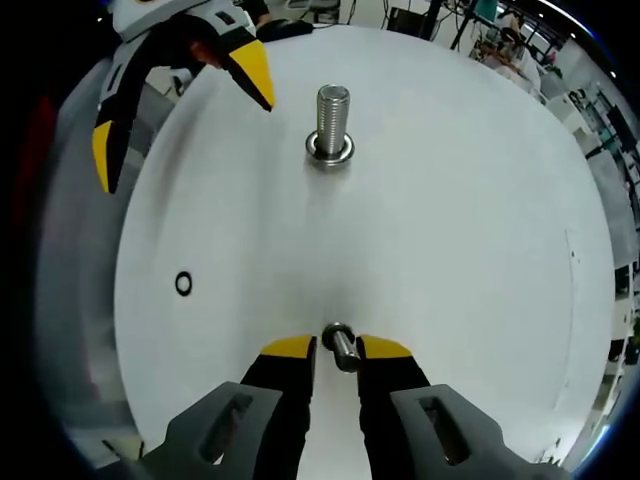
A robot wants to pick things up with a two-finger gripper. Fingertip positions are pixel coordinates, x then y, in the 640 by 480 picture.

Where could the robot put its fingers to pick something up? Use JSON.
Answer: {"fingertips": [[286, 119], [377, 140]]}

